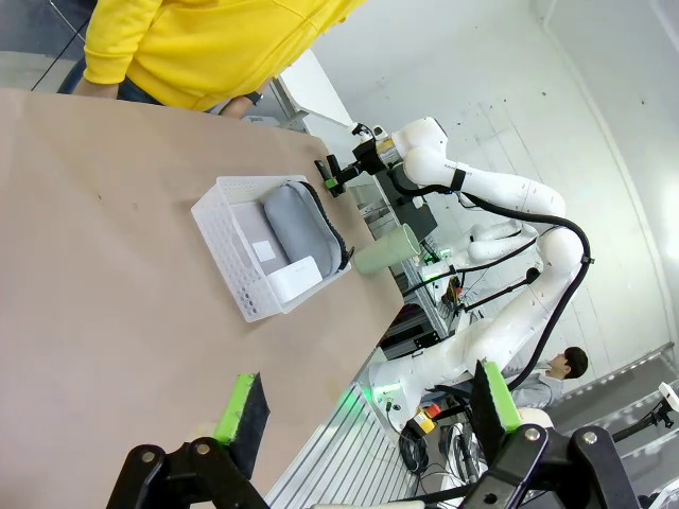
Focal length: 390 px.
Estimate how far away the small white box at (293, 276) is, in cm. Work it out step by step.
True size ≈ 4.5 cm
Edge pixels: (288, 265), (302, 292)
Apparent size = √((302 − 288)² + (292 − 265)²) = 30 px
Distance = focal length × true size ÷ apparent size = 390 × 4.5 ÷ 30 = 58.5 cm
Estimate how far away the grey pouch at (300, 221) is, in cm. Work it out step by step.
True size ≈ 18.6 cm
Edge pixels: (280, 186), (330, 274)
Apparent size = √((330 − 280)² + (274 − 186)²) = 101 px
Distance = focal length × true size ÷ apparent size = 390 × 18.6 ÷ 101 = 71.8 cm
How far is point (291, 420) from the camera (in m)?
0.535
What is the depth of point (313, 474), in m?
0.706
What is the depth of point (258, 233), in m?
0.677
